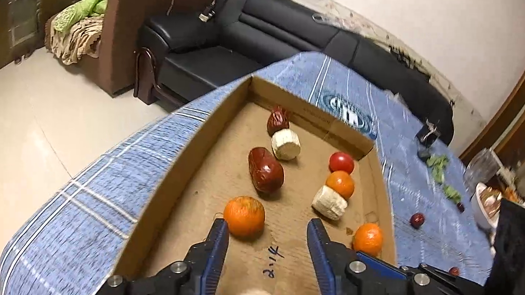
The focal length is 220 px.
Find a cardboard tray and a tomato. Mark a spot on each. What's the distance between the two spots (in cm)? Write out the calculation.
Cardboard tray: at (183, 161), depth ≈ 16.2 cm
Tomato: at (341, 162), depth ≈ 25.6 cm
Offset in the image plane ≈ 15.2 cm
Depth offset = 25.6 - 16.2 = 9.4 cm
Straight-line distance = √(offset in the image plane² + depth offset²) = √(15.2² + 9.4²) = 17.9 cm
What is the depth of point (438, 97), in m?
1.102
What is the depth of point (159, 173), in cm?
17.4
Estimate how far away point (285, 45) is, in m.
1.256
